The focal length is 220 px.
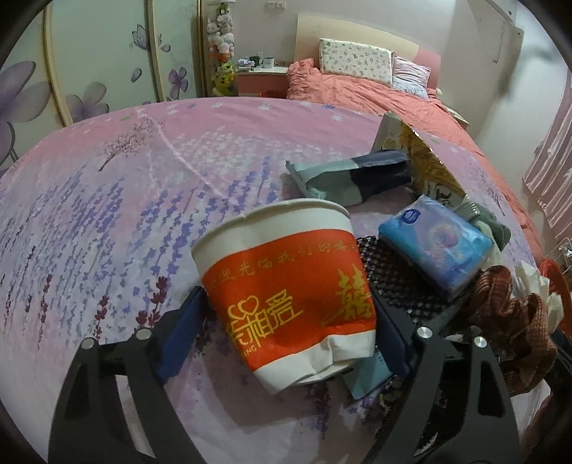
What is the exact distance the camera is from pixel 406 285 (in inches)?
4.89

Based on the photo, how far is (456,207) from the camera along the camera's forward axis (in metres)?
0.139

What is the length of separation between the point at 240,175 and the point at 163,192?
2.88 inches

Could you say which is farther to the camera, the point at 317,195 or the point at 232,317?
the point at 317,195

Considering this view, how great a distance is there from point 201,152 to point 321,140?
0.138 meters

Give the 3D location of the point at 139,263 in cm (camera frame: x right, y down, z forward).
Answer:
(-10.4, 2.2, 13.2)

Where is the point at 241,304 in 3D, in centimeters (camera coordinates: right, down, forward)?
(-1.8, 3.0, 8.7)

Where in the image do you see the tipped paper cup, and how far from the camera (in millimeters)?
[286, 286], 87 millimeters

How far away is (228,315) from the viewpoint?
8.7cm

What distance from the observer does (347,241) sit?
0.100 metres

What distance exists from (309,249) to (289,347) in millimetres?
42

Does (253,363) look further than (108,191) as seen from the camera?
No

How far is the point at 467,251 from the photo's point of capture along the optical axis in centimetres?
10.2

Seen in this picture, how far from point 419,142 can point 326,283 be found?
0.178 metres

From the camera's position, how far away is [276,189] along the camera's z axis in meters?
0.184

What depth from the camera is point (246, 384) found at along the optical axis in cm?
9.6

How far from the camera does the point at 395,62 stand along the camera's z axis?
1.359 m

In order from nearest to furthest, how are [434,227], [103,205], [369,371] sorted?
1. [369,371]
2. [434,227]
3. [103,205]
